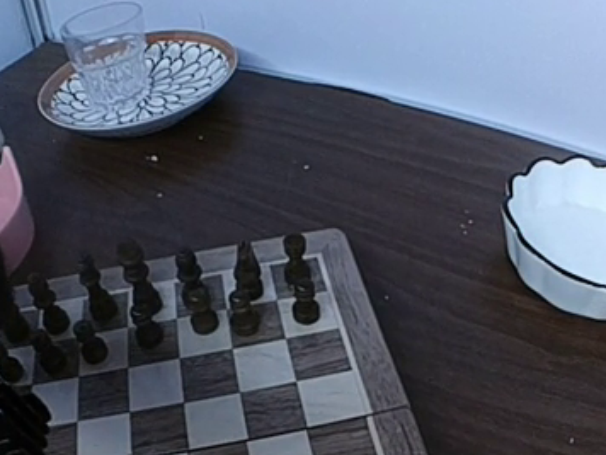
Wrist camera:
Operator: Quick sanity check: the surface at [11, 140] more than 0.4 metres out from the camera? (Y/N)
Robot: Y
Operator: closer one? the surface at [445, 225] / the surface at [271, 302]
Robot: surface at [271, 302]
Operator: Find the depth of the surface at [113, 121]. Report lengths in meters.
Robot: 0.547
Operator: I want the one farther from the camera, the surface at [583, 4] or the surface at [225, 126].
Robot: surface at [225, 126]
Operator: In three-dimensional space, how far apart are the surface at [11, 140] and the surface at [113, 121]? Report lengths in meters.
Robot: 0.123
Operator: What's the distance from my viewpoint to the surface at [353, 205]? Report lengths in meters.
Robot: 0.444
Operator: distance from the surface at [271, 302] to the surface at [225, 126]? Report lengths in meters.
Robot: 0.248
